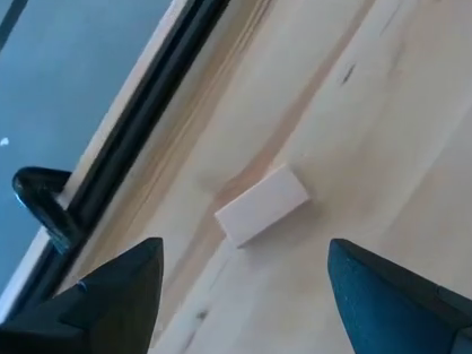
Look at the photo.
* **the tan block left/right from fingers:** right 2 centimeters
